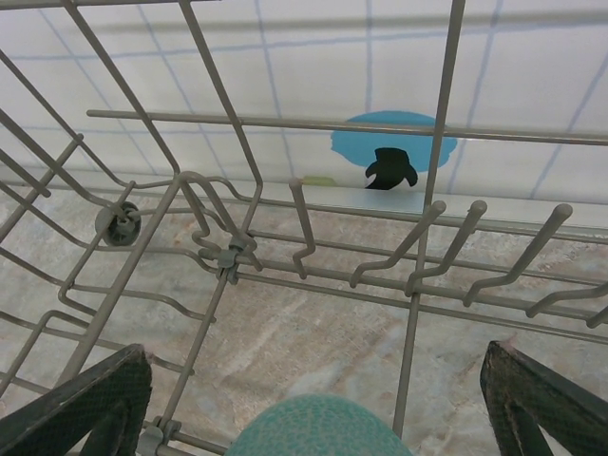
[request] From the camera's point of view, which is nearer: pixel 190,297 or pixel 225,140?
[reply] pixel 190,297
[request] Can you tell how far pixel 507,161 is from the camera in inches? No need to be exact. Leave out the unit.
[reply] 10
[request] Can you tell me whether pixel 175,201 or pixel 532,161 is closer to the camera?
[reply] pixel 532,161
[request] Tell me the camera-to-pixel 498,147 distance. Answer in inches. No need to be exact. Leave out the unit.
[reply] 10
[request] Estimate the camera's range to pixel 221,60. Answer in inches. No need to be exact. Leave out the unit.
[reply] 10
